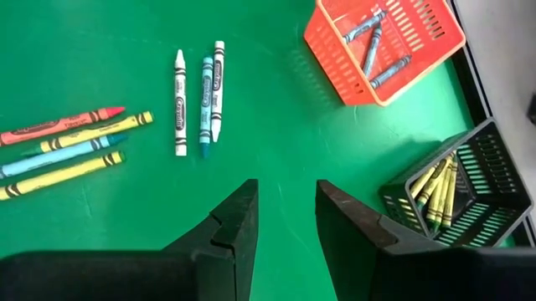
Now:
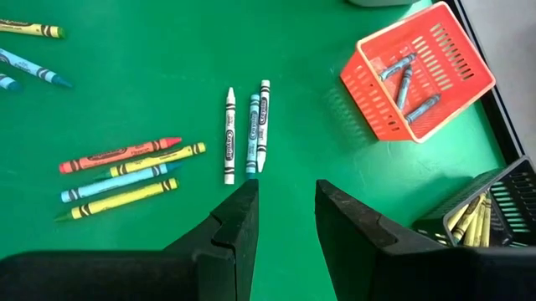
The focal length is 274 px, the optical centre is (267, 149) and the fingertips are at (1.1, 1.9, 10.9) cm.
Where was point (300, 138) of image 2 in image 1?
[260, 104]
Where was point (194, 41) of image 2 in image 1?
out of view
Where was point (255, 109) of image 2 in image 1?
[207, 74]
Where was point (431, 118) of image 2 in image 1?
[399, 80]
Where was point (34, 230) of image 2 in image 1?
out of view
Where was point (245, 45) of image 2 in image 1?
[195, 1]
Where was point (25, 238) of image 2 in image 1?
out of view
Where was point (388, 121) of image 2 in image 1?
[353, 84]
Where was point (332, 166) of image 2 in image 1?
[296, 134]
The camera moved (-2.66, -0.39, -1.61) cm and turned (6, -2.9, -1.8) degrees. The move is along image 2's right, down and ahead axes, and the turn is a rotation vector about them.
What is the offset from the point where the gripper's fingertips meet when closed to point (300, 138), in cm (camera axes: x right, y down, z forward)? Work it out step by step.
In image 1: (260, 104)
Lens distortion: small
Without the rotation = (260, 104) rotated by (-6, 2.9, 1.8) degrees = (275, 133)
Parallax in x = 275 - 300 = -25 px
Pixels from centre = 275 - 267 = 8 px
Depth = (focal length · move right - pixels from centre · move ahead) / parallax = (274 · (-2.66) - 8 · (-1.61)) / (-25) = (-728.84 - (-12.88)) / (-25) = -715.96 / (-25) = 28.6 cm
Right of the camera = (x - centre x) · depth / focal length = (300 - 267) · 28.6 / 274 = 3.4 cm
Down from the camera = (y - centre y) · depth / focal length = (138 - 149) · 28.6 / 274 = -1.1 cm
Offset = (right, down, depth) - fingertips = (3.4, -1.1, 28.6) - (1.1, 1.9, 10.9) = (2.3, -3.0, 17.7) cm
Would closing now pinch that exact spot? no
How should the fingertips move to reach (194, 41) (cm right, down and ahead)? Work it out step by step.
In image 1: out of view, so can't triangulate
Depth ≈ 26.7 cm
Right of the camera = (x - centre x) · depth / focal length = (194 - 267) · 26.7 / 274 = -7.1 cm
Down from the camera = (y - centre y) · depth / focal length = (41 - 149) · 26.7 / 274 = -10.5 cm
Offset = (right, down, depth) - fingertips = (-7.1, -10.5, 26.7) - (1.1, 1.9, 10.9) = (-8.2, -12.4, 15.8) cm
Would closing now pinch that exact spot? no
